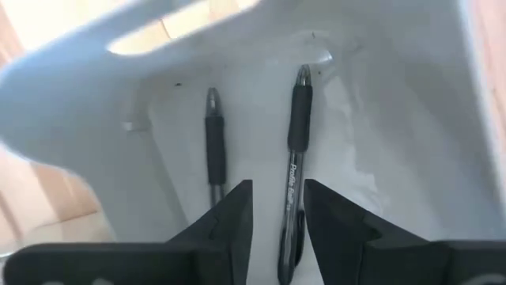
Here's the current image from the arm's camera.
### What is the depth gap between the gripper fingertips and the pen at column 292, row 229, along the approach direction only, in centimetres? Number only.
3.1

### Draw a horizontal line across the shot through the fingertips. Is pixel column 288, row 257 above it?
no

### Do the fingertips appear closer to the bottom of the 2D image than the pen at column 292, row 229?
no

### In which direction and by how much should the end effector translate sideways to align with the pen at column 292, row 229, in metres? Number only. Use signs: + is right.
+0.013

